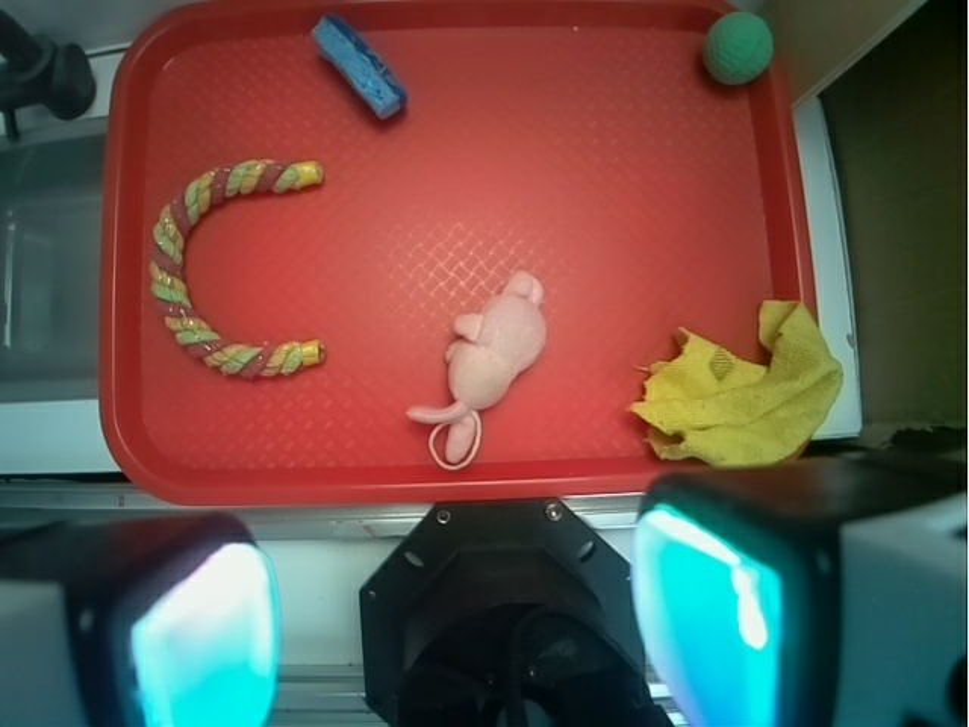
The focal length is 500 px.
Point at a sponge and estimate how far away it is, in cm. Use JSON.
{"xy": [359, 65], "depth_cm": 26.4}
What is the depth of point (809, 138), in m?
0.302
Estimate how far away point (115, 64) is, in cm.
29.4
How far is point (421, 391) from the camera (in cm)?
28.1
